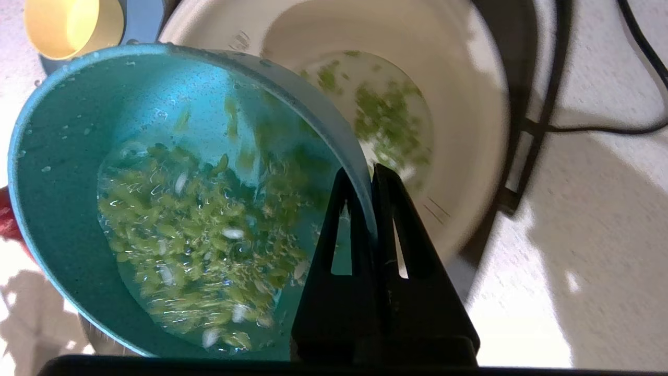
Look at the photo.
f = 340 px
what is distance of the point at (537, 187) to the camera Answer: Approx. 32.5 centimeters.
